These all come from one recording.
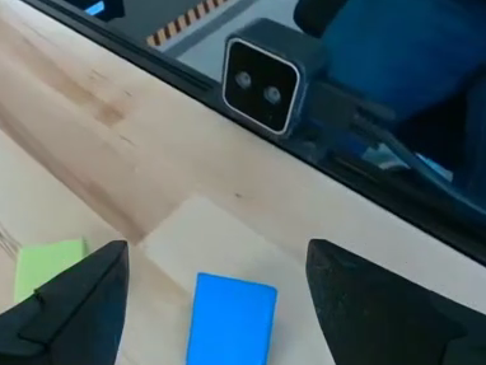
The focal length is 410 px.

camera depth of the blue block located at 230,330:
15.0 centimetres.
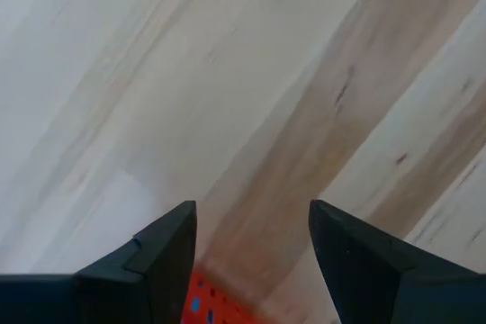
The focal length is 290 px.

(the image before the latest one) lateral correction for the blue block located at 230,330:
0.6 centimetres to the right.
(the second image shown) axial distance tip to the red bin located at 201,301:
0.6 centimetres.
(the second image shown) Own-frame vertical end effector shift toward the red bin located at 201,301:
Down.
